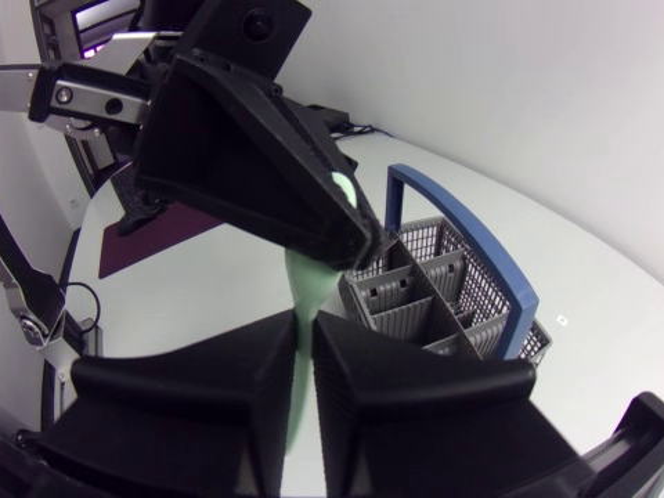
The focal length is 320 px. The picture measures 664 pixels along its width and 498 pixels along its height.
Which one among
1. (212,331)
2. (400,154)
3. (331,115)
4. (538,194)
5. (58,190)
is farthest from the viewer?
(58,190)

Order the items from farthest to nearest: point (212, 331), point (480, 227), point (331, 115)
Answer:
point (331, 115)
point (212, 331)
point (480, 227)

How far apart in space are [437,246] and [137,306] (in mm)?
497

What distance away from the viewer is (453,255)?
1.112ft

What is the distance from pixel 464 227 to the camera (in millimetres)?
211

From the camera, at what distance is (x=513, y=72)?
500 mm

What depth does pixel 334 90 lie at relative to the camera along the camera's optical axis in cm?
109.7

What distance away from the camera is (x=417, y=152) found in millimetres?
832

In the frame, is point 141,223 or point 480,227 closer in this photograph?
point 480,227

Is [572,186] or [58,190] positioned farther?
[58,190]

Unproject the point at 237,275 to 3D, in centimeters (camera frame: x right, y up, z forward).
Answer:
(-16.0, -4.7, 51.8)

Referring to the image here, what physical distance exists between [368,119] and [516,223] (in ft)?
2.159

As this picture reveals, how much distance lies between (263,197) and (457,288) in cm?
31.6

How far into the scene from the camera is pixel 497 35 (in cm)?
47.8

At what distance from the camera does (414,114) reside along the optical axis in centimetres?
82.2

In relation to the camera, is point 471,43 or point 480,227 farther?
point 471,43

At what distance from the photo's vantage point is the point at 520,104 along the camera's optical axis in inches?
20.79

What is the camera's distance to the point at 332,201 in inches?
3.86

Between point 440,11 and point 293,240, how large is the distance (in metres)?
0.762

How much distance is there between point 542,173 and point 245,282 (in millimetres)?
643

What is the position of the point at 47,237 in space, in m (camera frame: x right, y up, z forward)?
(-2.178, 0.057, 1.688)

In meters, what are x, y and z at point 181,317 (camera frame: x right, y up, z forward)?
(-0.236, -0.112, 0.451)

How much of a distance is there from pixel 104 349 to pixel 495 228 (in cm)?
72.4
